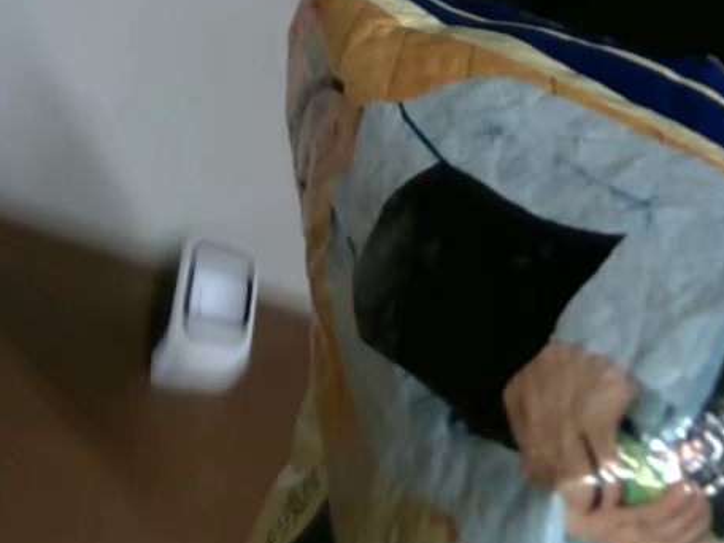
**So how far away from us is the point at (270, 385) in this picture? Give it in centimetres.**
Maybe 62.5 centimetres.

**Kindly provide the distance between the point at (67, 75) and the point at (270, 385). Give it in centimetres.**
Estimated: 37.2 centimetres.

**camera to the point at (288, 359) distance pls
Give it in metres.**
It's roughly 0.664 metres from the lens.

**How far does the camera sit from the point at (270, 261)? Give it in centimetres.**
Approximately 65.8 centimetres.

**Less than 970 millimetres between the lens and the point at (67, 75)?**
yes

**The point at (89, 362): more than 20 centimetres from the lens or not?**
yes

